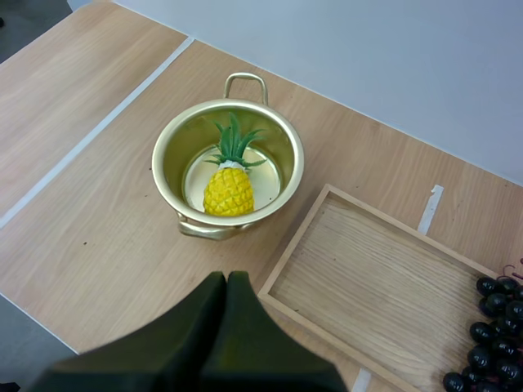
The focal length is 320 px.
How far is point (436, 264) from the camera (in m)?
0.362
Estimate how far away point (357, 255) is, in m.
0.365
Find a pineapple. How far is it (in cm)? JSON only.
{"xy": [230, 193], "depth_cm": 34.0}
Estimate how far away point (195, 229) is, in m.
0.292
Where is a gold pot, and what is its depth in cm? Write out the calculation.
Pixel: (185, 143)
Edges: (165, 199), (287, 121)
Size in the image = sqrt((287 - 165)^2 + (199 - 121)^2) = 145 px
True size: about 16.4 cm
Depth = focal length * true size / size in the image = 320 * 16.4 / 145 = 36.2 cm
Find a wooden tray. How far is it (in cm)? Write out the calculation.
Pixel: (369, 285)
Edges: (347, 354), (417, 232)
Size in the image = sqrt((417 - 347)^2 + (354 - 232)^2) = 141 px
True size: about 15.7 cm
Depth = focal length * true size / size in the image = 320 * 15.7 / 141 = 35.6 cm
